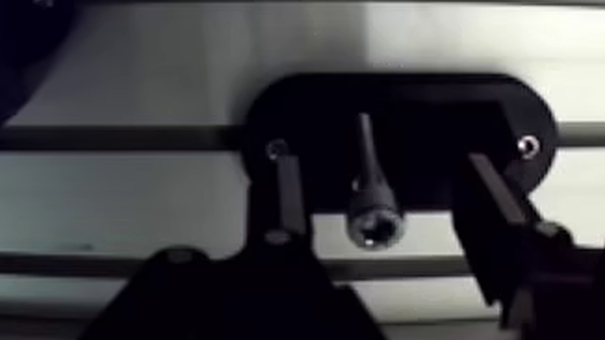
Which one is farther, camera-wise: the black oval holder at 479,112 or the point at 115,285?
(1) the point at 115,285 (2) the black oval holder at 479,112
1
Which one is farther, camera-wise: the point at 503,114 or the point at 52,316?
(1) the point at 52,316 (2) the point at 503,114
1
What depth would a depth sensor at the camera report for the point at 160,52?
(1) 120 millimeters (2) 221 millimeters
2
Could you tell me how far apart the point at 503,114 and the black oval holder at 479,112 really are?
8 millimeters
